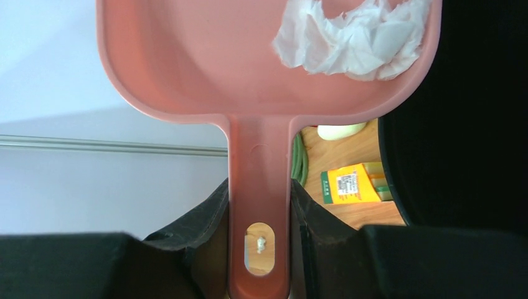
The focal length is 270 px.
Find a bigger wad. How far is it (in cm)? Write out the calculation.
Location: (355, 37)
Edge pixels: (273, 40), (421, 40)
Apparent size = 421 − 273 = 148 px
Physical size ≈ 6.4 cm
Depth = focal length × physical size ÷ apparent size = 270 × 6.4 ÷ 148 = 11.7 cm
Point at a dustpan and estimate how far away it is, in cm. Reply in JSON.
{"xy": [249, 75], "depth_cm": 12.8}
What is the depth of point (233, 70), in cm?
12.9
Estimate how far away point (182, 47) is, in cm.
12.9
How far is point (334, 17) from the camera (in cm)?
11.5
